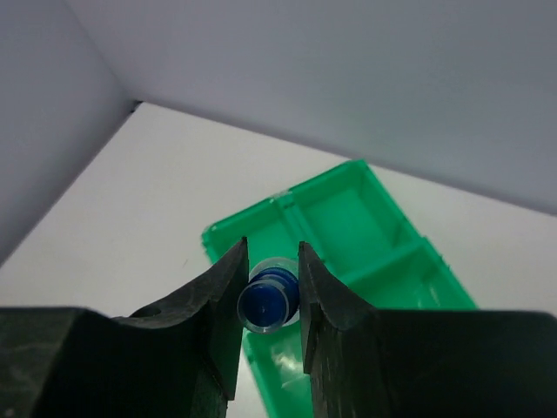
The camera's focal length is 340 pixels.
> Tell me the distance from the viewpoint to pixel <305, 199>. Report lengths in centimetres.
The camera is 51.6 cm from pixel <305, 199>.
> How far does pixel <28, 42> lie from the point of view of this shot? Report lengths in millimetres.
546 mm, roughly.
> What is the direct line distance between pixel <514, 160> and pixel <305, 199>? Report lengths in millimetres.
About 279 mm, straight-line.
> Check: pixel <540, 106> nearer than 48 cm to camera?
yes
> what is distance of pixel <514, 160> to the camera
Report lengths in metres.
Roughly 0.428 m.
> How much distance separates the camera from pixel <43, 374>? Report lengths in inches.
Maybe 1.2 in.
